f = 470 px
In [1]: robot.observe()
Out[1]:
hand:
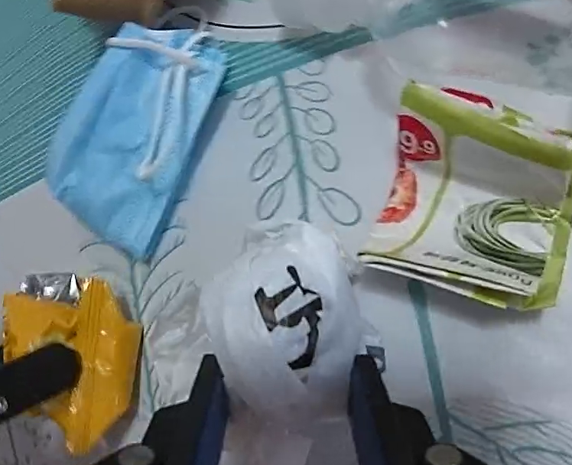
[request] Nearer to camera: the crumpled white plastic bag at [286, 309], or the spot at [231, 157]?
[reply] crumpled white plastic bag at [286, 309]
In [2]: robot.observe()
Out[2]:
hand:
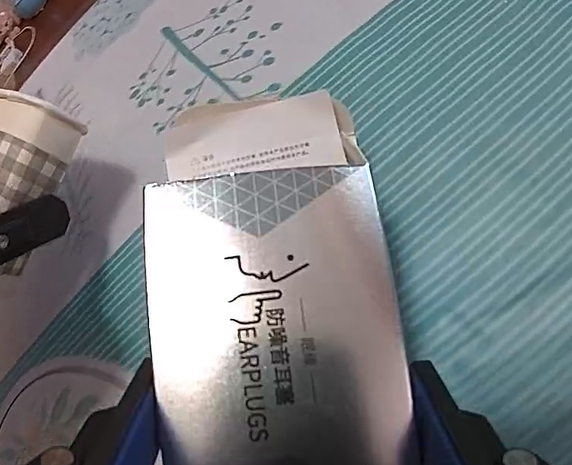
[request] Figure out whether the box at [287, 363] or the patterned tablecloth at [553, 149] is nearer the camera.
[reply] box
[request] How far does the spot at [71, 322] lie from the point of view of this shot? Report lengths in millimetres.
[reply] 211
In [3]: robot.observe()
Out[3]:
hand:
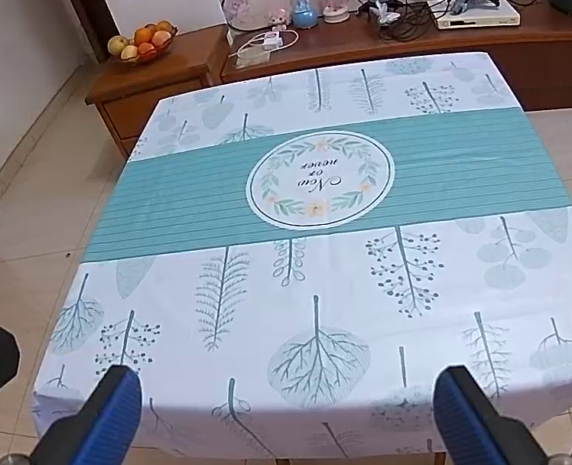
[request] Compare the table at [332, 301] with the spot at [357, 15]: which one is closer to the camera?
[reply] table at [332, 301]
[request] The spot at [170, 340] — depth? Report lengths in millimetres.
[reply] 498
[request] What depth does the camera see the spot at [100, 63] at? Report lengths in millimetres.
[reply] 3267
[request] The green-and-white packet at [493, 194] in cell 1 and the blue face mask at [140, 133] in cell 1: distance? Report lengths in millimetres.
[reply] 127
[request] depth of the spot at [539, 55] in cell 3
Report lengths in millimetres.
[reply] 1482
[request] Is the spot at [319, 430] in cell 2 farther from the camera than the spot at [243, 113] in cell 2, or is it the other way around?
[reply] spot at [243, 113] in cell 2
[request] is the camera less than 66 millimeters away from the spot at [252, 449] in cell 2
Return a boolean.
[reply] False
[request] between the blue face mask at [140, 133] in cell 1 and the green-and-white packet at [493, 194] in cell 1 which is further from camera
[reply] blue face mask
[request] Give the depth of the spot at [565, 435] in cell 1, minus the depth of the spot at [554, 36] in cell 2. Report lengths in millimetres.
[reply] -27
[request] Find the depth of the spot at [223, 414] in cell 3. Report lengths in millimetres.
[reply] 432
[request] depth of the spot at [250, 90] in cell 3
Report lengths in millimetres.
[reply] 858
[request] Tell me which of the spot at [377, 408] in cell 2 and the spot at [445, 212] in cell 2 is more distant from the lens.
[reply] spot at [445, 212] in cell 2
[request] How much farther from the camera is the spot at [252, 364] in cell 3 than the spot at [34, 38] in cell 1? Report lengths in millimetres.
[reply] 202
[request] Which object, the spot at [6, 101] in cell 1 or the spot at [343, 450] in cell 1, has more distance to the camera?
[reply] spot at [6, 101] in cell 1
